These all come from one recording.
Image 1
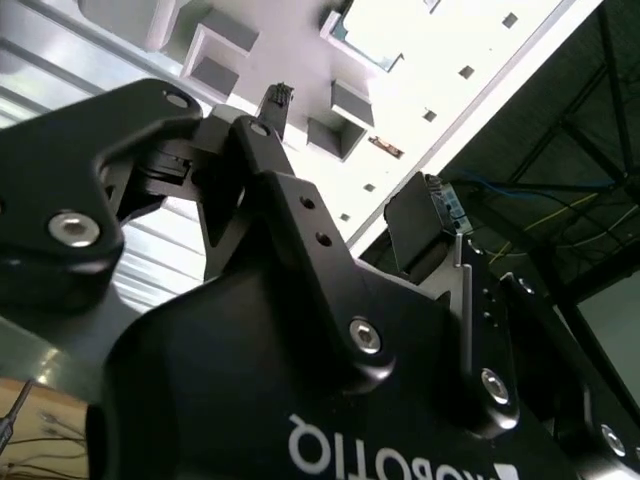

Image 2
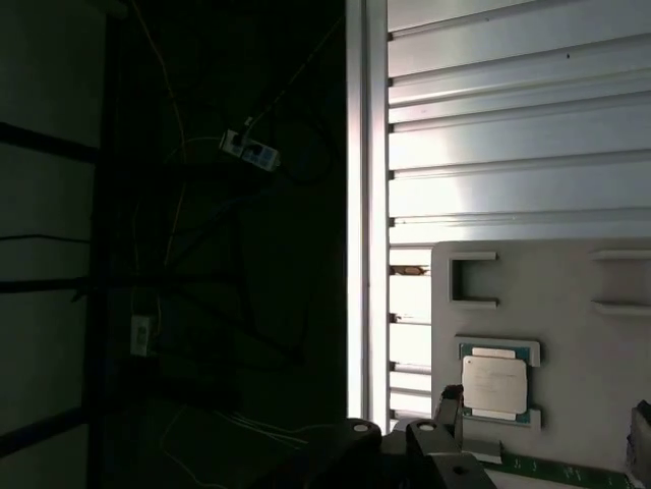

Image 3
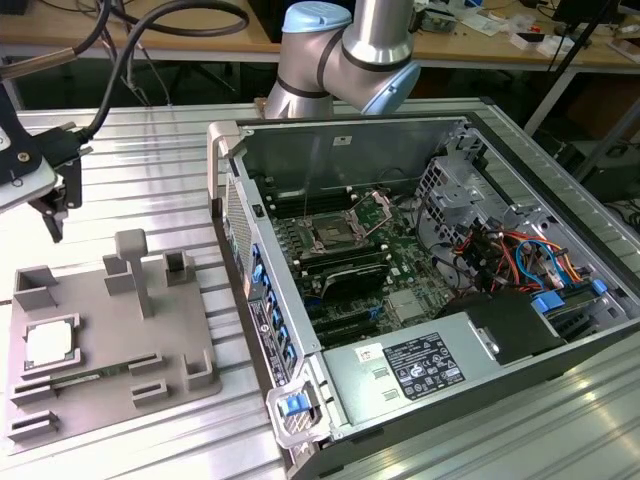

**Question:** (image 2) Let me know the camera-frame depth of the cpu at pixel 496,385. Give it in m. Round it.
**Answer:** approx. 0.3 m

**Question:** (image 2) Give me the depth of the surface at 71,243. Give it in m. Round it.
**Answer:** approx. 1.5 m

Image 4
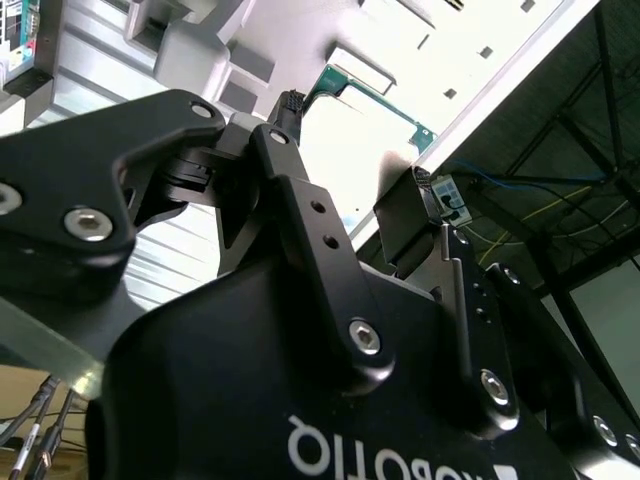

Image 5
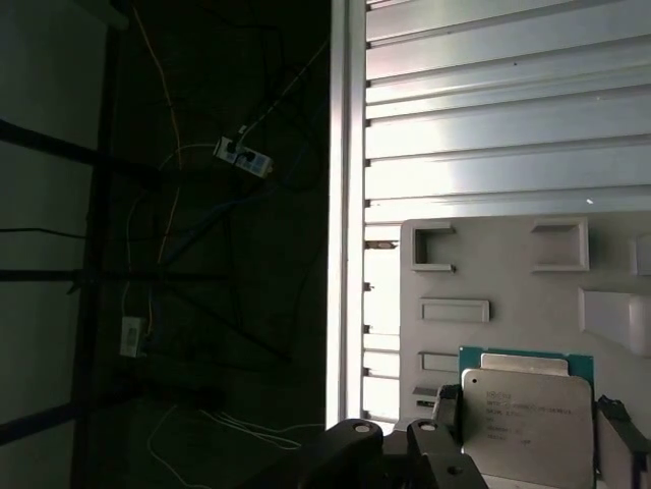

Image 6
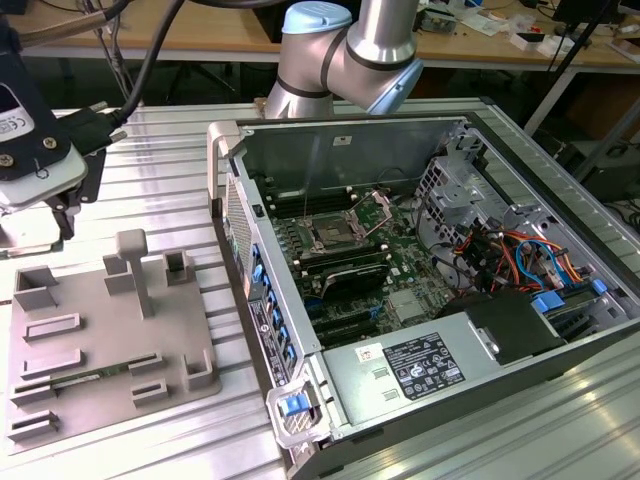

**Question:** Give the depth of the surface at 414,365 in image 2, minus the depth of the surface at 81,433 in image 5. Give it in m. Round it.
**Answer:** -1.0 m

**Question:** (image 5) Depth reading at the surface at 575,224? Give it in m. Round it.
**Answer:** approx. 0.3 m

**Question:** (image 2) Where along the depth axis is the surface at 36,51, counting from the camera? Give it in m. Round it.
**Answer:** approx. 1.3 m

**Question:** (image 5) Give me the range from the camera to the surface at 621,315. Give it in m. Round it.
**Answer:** approx. 0.2 m

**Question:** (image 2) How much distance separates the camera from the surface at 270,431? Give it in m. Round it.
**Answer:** approx. 1.3 m

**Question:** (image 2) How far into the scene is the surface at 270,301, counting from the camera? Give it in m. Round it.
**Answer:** approx. 1.4 m

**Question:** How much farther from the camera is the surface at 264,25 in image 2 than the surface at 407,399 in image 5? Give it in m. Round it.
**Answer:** 1.1 m

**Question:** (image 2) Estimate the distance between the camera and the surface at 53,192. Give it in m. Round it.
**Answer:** approx. 1.4 m

